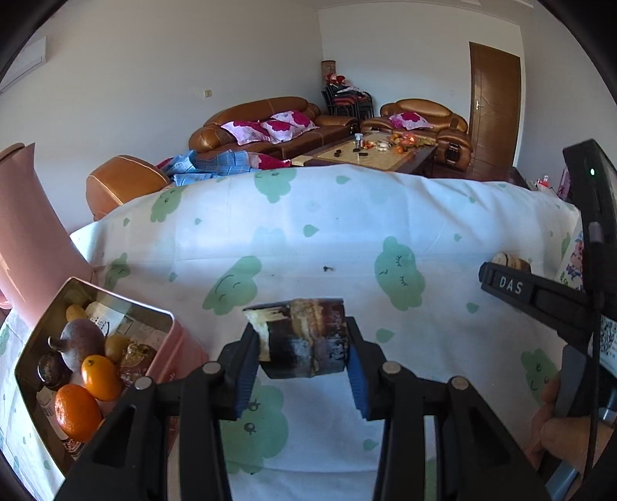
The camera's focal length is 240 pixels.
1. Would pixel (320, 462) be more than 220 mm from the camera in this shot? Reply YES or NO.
NO
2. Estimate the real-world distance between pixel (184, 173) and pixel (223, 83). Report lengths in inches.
77.0 in
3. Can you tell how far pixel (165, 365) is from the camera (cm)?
11.0 cm
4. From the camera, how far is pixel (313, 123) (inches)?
103.6 in
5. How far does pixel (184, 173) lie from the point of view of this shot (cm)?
107.6 cm
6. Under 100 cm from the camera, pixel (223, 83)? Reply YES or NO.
NO
